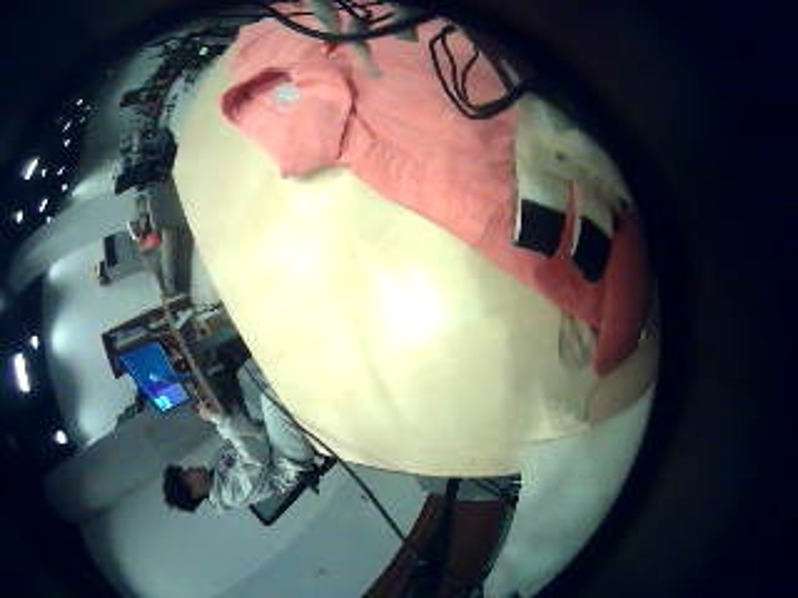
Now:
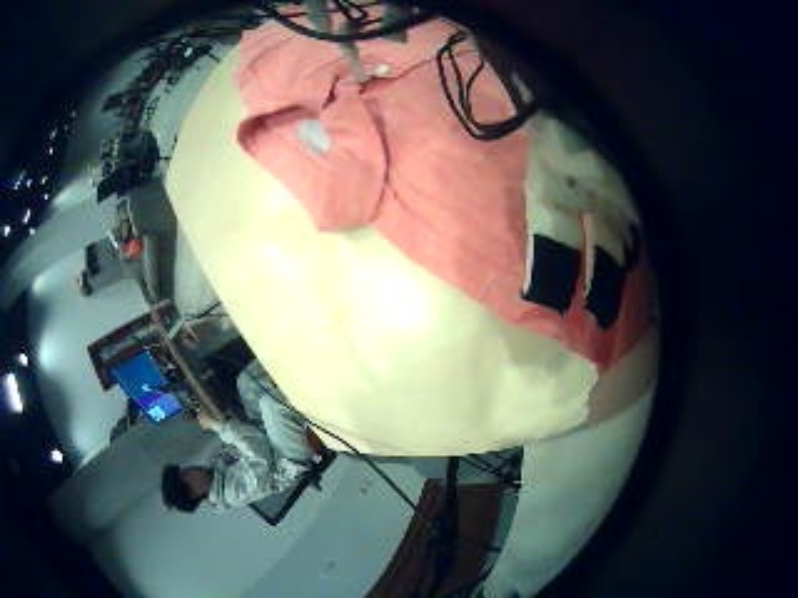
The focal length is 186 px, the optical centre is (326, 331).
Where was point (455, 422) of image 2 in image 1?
[461, 433]
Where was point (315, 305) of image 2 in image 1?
[289, 273]
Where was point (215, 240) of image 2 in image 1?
[206, 218]
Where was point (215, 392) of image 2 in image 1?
[220, 386]
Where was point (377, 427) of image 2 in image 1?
[365, 431]
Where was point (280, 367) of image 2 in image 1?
[263, 353]
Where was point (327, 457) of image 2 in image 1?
[328, 460]
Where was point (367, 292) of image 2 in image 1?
[342, 248]
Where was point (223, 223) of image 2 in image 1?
[212, 198]
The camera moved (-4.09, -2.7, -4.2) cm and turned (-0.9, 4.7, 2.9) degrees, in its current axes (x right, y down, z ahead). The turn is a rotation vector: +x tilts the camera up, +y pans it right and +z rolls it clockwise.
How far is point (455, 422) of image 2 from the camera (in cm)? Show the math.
Same point in image 1: (461, 433)
Lens distortion: too large to triangulate
Estimated depth ~ 17.7 cm
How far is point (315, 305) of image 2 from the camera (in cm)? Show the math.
Same point in image 1: (289, 273)
Lens distortion: small
Corrected for the turn = (289, 273) rotated by (0.9, -4.7, -2.9) degrees = (270, 271)
Parallax in x = 270 - 315 = -45 px
Pixels from centre = 270 - 326 = -56 px
Depth = (focal length * move right - pixels from centre * move ahead) / parallax = (186 * (-4.09) - (-56) * (-4.2)) / (-45) = (-760.74 - 235.2) / (-45) = -995.94 / (-45) = 22.1 cm
